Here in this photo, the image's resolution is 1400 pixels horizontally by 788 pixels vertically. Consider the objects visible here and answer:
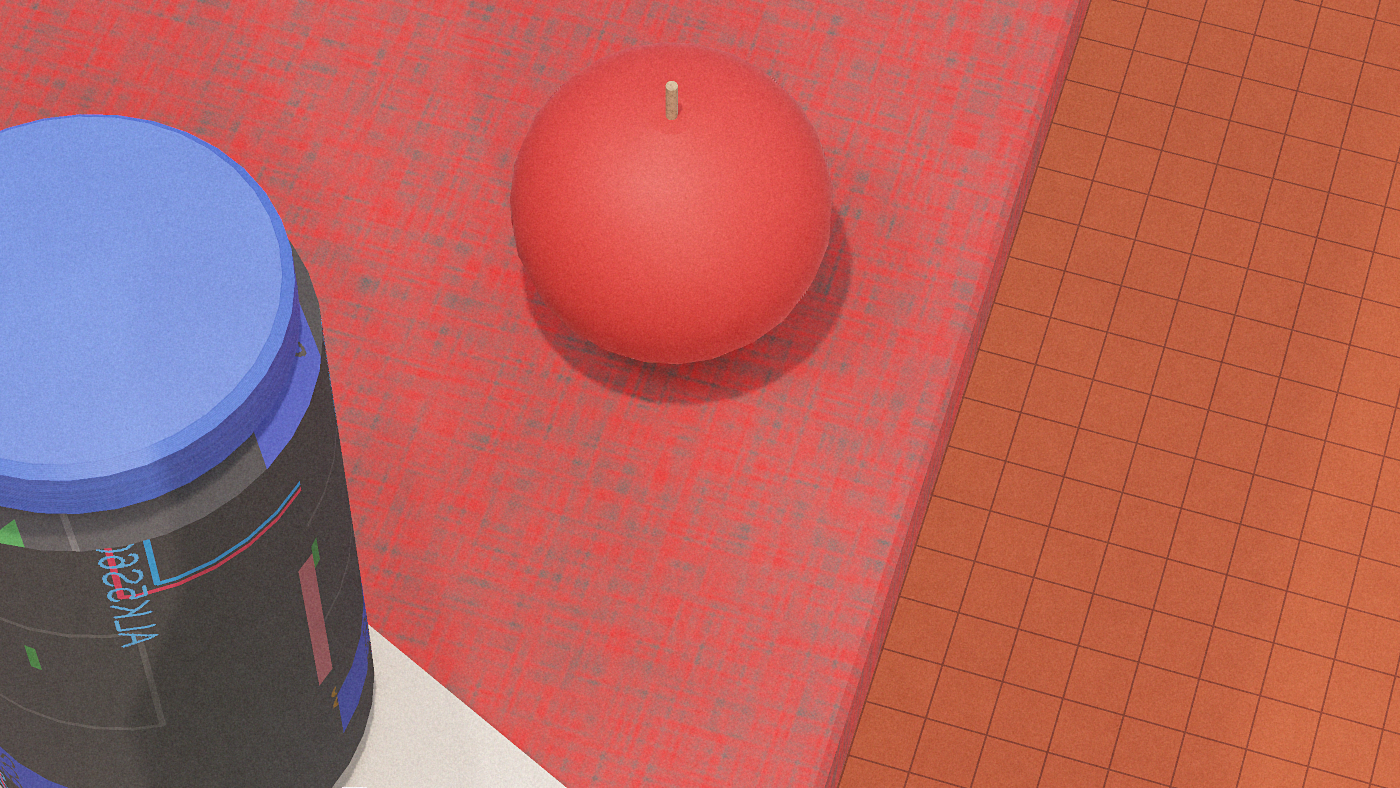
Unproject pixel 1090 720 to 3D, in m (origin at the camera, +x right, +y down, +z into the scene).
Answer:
(0.157, 0.131, 1.429)

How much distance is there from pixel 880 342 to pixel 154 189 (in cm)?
21.7

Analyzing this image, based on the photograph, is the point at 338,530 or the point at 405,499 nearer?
the point at 338,530

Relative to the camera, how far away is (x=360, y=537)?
0.756 meters

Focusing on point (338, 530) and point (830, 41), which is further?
point (830, 41)

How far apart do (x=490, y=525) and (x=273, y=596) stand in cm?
12.2

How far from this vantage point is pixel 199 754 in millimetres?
670

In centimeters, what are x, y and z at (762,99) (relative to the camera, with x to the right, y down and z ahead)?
(1.3, -6.2, 74.5)

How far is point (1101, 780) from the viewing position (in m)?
1.415

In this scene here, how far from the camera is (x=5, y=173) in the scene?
0.615m

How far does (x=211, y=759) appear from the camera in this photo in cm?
67.3

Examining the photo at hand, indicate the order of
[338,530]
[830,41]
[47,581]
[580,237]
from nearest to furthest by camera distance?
[47,581], [338,530], [580,237], [830,41]

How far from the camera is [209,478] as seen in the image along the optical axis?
60.2 centimetres

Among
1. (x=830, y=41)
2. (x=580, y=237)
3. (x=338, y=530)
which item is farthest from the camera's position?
(x=830, y=41)

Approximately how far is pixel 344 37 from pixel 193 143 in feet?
0.693

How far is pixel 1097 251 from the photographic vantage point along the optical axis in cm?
155.0

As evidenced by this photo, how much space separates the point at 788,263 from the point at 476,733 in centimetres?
11.7

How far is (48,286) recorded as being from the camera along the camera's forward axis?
60.3 cm

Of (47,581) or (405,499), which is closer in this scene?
(47,581)

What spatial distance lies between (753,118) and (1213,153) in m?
0.867

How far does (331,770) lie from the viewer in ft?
2.335

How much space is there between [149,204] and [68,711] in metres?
0.101

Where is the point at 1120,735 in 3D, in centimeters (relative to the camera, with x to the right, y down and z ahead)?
(16.9, 13.7, 142.6)
